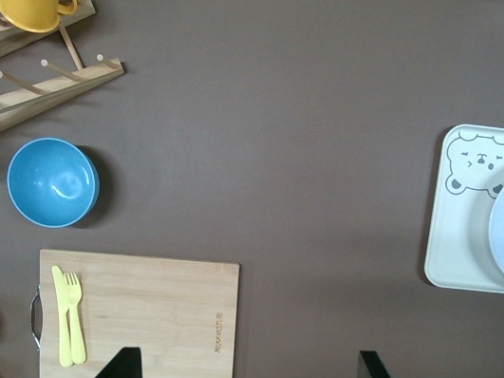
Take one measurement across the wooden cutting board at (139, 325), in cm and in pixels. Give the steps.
Actual size ≈ 32.5 cm
Endpoints: (43, 318), (235, 332)
Size in pixels = sqrt((235 - 43)^2 + (332 - 318)^2) = 193 px
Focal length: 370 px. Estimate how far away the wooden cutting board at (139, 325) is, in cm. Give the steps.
Depth = focal length * actual size / size in pixels = 370 * 32.5 / 193 = 62.3 cm
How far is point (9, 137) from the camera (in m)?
0.594
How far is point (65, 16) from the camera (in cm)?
54.9
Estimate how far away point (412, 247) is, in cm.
61.0
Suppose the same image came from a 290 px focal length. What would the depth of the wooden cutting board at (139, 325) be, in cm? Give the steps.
Depth = focal length * actual size / size in pixels = 290 * 32.5 / 193 = 48.8 cm
